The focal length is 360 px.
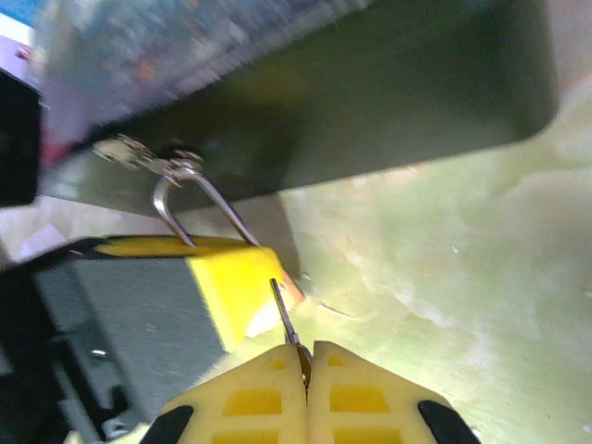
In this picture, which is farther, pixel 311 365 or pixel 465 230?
pixel 465 230

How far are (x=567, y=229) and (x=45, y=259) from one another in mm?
166

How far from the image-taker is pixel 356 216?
0.495 ft

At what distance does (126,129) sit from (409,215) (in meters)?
0.10

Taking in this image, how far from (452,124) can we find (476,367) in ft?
0.25

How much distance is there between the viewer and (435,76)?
81mm

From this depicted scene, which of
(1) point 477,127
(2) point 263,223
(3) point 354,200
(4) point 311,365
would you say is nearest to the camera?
(4) point 311,365

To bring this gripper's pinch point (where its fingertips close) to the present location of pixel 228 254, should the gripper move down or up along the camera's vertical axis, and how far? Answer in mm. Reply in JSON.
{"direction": "up", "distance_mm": 25}

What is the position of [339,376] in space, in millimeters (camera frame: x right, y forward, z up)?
(8, 74, -32)

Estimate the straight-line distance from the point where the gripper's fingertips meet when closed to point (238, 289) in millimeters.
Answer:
43

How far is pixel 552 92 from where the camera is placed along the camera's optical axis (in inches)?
4.13

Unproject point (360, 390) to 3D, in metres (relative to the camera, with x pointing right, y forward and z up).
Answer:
(0.012, 0.071, -0.033)

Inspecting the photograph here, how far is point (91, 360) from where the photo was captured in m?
0.11

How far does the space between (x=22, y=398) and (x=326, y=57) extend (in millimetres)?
116

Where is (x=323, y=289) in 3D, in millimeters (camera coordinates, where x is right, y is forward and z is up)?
(11, 155, -29)

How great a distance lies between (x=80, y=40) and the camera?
15.2 centimetres

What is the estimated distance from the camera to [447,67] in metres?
0.08

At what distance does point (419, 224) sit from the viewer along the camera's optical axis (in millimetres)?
134

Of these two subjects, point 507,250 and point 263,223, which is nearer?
point 507,250

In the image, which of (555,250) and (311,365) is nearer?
(311,365)

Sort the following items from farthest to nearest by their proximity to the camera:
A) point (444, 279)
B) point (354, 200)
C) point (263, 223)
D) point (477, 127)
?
point (263, 223) → point (354, 200) → point (444, 279) → point (477, 127)

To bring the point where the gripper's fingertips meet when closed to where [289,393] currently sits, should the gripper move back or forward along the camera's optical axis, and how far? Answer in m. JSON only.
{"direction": "back", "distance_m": 0.026}

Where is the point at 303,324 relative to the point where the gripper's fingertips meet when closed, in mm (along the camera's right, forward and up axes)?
(1, 65, -8)

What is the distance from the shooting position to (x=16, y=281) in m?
0.10

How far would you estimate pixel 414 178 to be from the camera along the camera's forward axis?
138mm

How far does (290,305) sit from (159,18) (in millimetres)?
112
